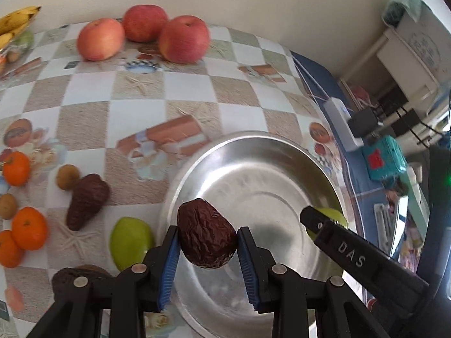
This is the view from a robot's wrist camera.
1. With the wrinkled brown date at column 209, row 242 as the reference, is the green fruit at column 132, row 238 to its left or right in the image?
Left.
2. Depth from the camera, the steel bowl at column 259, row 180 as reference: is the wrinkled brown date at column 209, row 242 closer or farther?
Closer.
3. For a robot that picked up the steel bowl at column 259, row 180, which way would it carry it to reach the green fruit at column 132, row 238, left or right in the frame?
Left.
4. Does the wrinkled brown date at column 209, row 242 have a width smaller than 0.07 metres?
Yes.
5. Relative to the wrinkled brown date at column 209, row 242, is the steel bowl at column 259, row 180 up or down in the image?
Up.
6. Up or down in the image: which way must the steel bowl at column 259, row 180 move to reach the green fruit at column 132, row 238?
Down.
